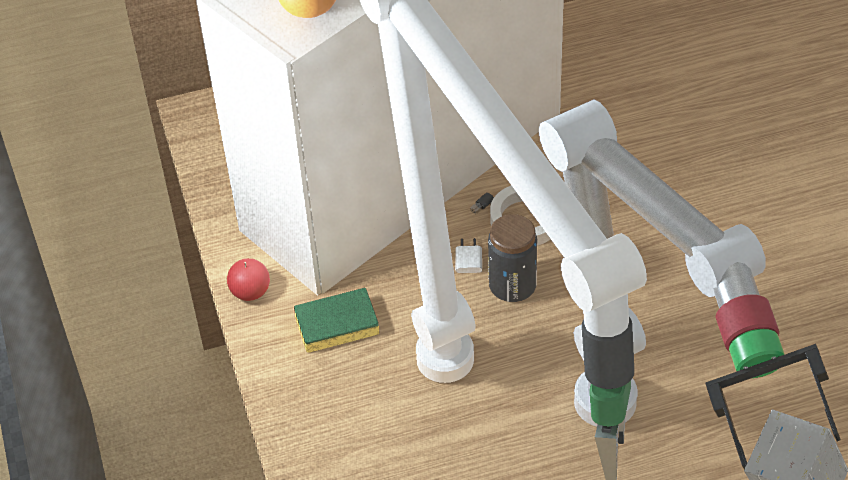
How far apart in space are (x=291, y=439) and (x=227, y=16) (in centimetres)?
58.9

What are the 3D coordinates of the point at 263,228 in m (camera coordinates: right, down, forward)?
(-0.238, -0.017, 2.583)

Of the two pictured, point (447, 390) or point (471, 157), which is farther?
point (471, 157)

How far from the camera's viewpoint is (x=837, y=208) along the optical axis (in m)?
2.644

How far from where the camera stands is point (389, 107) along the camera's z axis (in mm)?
2429

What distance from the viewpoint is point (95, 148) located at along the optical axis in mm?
3880

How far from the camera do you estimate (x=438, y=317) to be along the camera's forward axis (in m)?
2.379

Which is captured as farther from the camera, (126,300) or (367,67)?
(126,300)

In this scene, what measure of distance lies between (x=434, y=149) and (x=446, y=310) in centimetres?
27.0

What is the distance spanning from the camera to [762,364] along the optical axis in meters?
2.019

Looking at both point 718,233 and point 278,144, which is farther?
point 278,144

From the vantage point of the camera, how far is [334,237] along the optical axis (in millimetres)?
2513

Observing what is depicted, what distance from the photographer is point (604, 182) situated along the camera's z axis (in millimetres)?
2122

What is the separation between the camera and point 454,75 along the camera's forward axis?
195.7 cm

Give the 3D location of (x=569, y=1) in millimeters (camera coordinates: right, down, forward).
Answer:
(258, -422, 3086)

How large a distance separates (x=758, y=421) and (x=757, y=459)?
502mm

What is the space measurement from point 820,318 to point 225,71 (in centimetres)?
91.9
